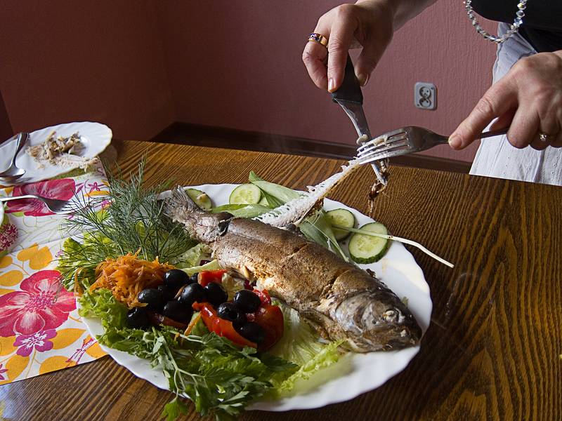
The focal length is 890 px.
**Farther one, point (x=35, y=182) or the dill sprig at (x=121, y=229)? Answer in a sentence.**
Of point (x=35, y=182) and the dill sprig at (x=121, y=229), the one with the larger depth is point (x=35, y=182).

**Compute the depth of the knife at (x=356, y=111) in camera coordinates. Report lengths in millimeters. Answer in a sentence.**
From the lens, the knife at (x=356, y=111) is about 932 millimeters away.

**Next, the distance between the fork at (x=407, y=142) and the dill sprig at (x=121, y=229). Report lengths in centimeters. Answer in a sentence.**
The estimated distance from the dill sprig at (x=121, y=229) to the fork at (x=407, y=142) is 31.3 centimeters.

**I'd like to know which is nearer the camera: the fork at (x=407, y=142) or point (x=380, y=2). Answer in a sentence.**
Between the fork at (x=407, y=142) and point (x=380, y=2), the one closer to the camera is the fork at (x=407, y=142).

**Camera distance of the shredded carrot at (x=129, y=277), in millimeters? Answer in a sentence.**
Relative to the camera, the shredded carrot at (x=129, y=277) sits at a depth of 851 millimeters.

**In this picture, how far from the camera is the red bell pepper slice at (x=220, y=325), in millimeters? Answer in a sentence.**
In this image, the depth of the red bell pepper slice at (x=220, y=325) is roughly 788 millimeters.

